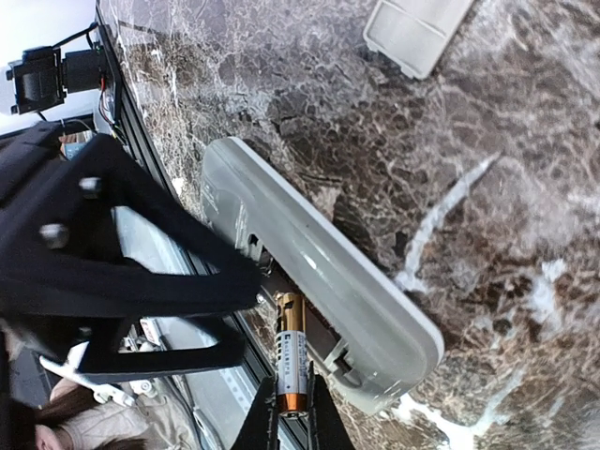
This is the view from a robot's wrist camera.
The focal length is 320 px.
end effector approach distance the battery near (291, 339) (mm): 12
